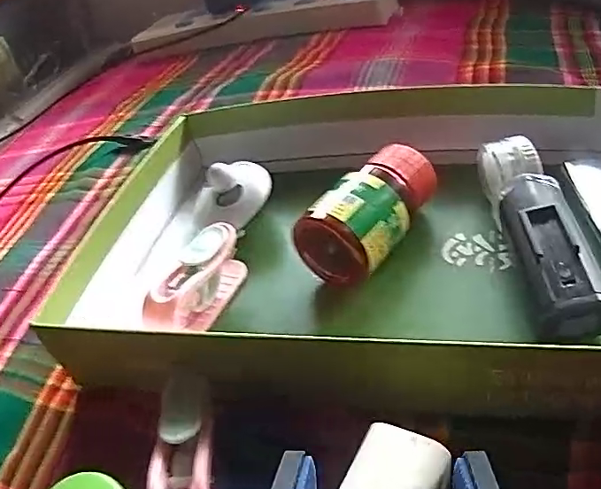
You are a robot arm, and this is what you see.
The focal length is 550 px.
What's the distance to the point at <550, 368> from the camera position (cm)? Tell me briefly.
Close to 12.3 cm.
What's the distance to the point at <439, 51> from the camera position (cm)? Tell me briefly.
Close to 36.3 cm.
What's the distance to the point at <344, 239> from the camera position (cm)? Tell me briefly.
Close to 18.2 cm.
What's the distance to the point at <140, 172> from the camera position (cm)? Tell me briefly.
Close to 24.3 cm.
